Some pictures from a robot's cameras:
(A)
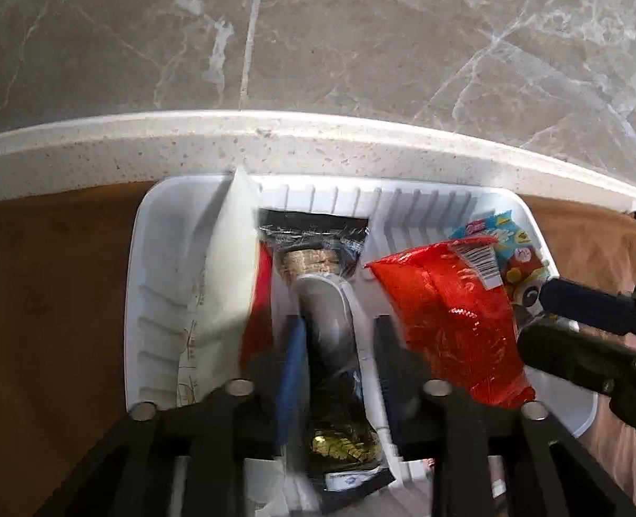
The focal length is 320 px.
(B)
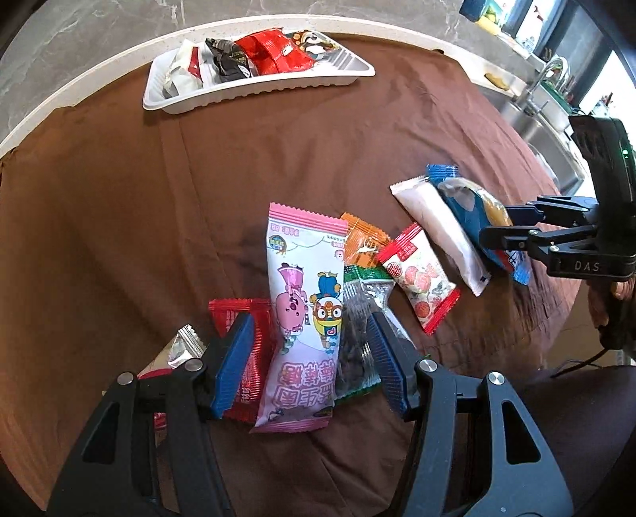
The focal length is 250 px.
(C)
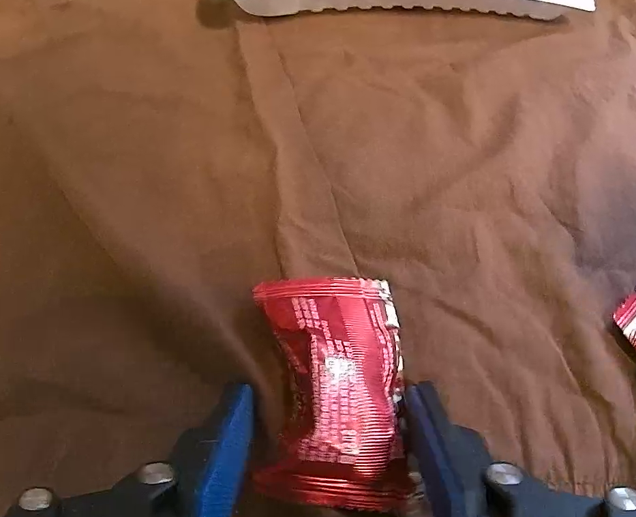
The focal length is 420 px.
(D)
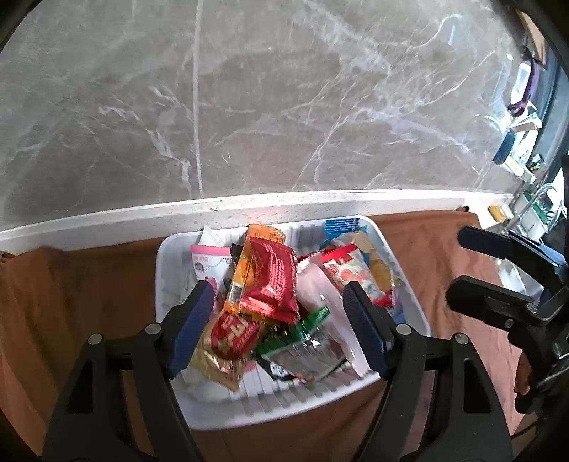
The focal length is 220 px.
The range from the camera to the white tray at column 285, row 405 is 0.17 meters.
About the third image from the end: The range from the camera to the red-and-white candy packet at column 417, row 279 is 0.18 meters.
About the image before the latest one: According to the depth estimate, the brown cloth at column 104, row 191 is 0.18 meters from the camera.
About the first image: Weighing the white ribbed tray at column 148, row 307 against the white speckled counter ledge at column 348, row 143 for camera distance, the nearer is the white ribbed tray.
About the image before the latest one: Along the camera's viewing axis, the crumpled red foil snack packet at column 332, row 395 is 0.11 meters out.
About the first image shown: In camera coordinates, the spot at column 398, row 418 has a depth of 0.07 meters.
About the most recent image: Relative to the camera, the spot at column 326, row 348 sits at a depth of 0.17 meters.
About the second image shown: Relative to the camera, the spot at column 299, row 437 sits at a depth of 0.13 meters.
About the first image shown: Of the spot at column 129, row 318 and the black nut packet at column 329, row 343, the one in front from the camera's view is the black nut packet at column 329, row 343.
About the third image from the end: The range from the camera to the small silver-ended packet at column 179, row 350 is 0.13 meters.
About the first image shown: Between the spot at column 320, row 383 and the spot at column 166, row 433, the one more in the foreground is the spot at column 166, row 433.
